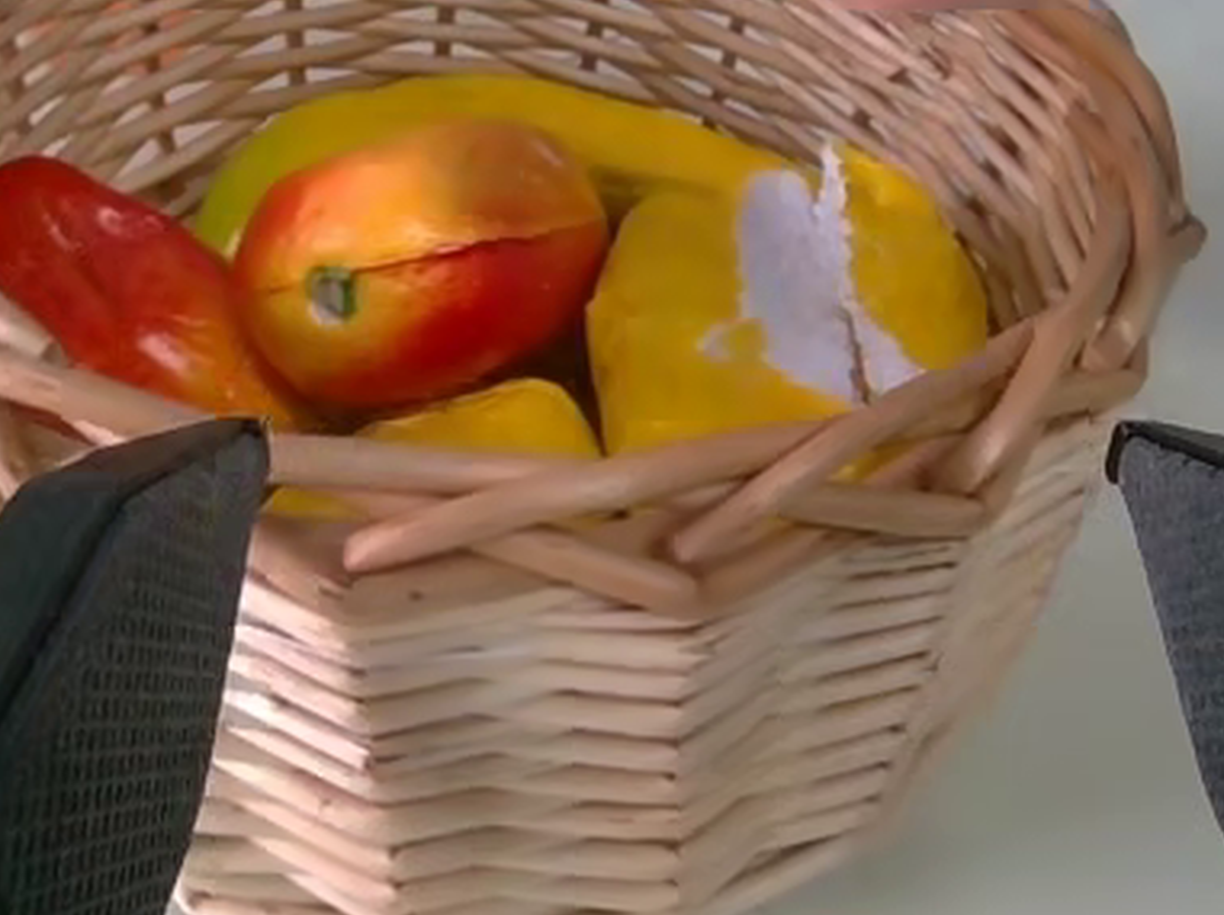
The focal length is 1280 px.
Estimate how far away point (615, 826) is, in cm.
16.0
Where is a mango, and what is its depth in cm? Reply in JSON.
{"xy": [422, 264], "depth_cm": 20.3}
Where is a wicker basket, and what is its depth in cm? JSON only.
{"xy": [608, 695], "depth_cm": 14.0}
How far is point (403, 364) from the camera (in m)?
0.206
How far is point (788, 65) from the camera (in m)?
0.264
